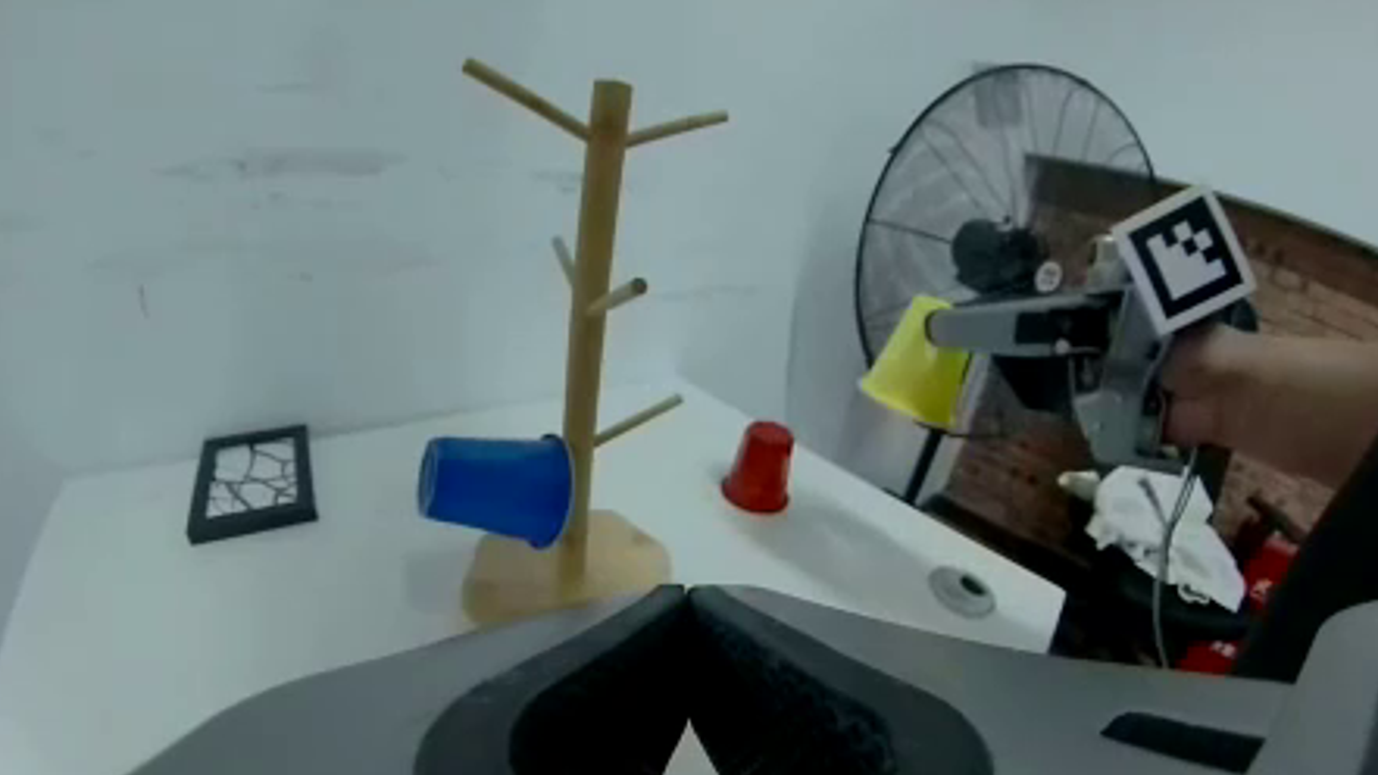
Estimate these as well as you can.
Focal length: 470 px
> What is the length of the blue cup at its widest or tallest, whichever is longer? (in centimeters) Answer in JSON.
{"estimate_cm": 8.4}
